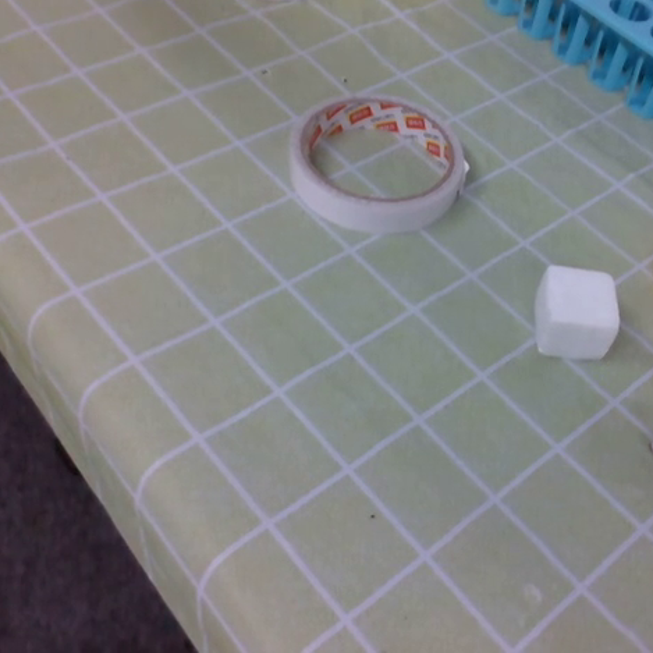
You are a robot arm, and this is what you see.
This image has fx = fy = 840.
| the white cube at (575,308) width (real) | 1.6 in |
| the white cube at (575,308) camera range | 15.7 in |
